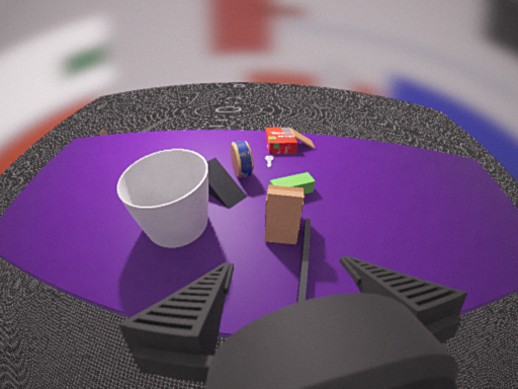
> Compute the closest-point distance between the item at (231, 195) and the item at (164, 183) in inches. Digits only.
1.2
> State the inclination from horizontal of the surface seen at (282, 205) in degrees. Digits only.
74
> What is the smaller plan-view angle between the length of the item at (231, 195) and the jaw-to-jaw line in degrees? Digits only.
44
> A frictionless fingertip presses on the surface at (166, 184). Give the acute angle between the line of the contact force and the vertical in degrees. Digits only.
81
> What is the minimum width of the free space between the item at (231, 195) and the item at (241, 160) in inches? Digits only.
0.7
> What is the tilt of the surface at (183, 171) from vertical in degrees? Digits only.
8
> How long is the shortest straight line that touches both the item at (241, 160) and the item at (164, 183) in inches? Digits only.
3.8
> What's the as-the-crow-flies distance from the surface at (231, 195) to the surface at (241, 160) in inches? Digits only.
3.0
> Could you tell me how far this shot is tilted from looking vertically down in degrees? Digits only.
49
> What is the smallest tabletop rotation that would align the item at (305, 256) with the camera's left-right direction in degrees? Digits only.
79
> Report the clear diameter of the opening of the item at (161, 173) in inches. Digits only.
6.2
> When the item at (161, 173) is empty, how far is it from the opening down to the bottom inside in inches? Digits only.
4.5
